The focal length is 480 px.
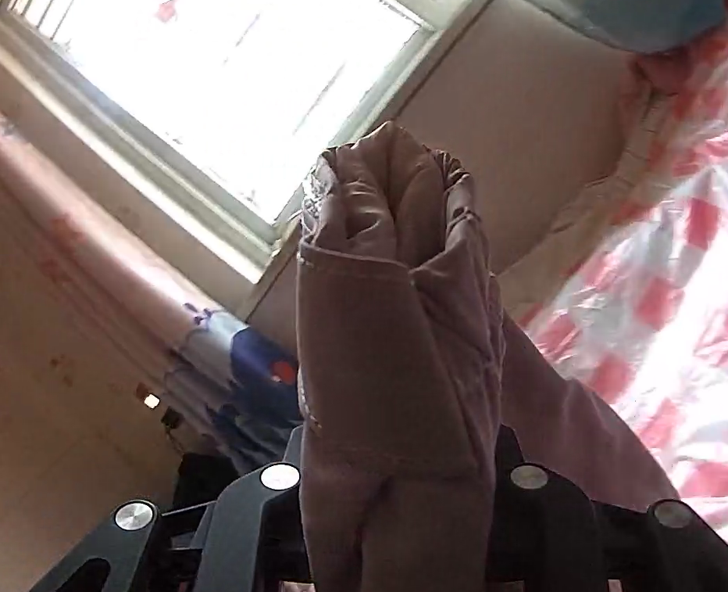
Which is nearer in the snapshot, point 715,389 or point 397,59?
point 715,389

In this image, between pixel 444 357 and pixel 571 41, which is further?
pixel 571 41

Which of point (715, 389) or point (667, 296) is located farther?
point (667, 296)

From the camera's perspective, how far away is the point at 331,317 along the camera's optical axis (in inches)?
3.02

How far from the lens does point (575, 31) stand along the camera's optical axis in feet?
2.58

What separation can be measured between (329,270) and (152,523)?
53 mm

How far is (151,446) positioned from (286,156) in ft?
3.09

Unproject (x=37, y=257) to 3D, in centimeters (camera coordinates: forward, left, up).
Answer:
(98.2, 80.2, 7.9)

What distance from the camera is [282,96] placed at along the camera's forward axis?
1.11 metres

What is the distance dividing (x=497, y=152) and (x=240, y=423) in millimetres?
796

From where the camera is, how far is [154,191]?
3.614 ft

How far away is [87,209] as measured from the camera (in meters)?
1.01

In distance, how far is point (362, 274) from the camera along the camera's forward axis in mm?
76

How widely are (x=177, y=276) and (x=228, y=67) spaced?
0.55 meters

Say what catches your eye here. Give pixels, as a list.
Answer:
- window [210, 19]

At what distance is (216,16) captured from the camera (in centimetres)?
106.7

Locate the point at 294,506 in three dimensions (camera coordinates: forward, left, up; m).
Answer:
(0.080, 0.013, -0.038)

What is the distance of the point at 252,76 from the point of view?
1105 millimetres
